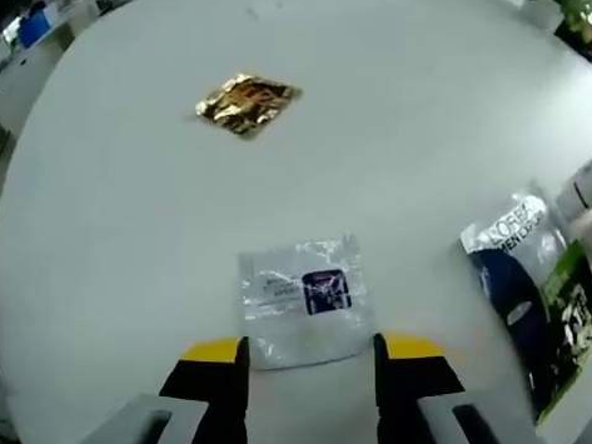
Depth reading at the point at (x=170, y=95)? (Unit: centimeters)
About 20.9 cm.

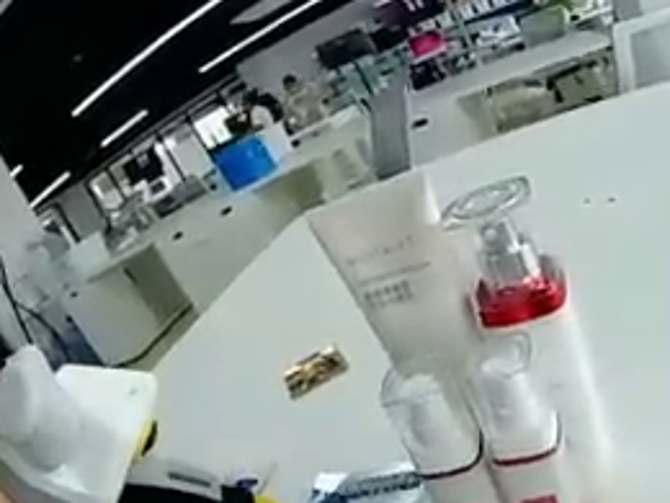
Depth reading at the point at (x=76, y=352)? (Unit: centimeters)
About 368.0 cm.

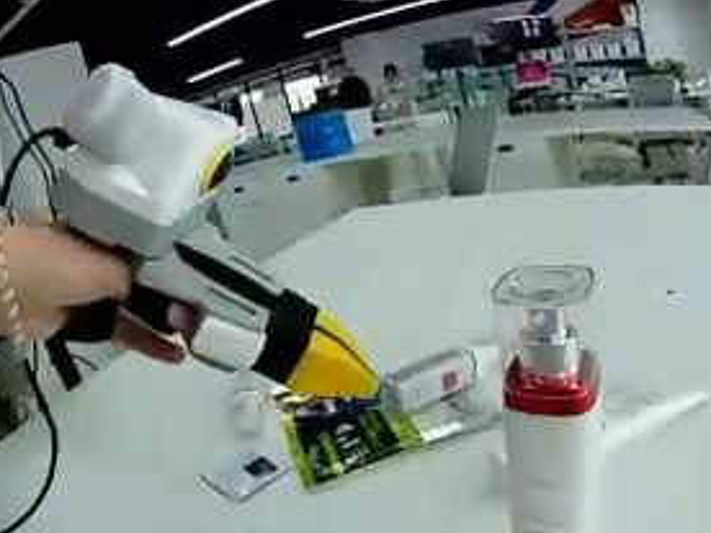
Depth reading at the point at (x=658, y=9)? (Unit: centimeters)
About 466.6 cm.

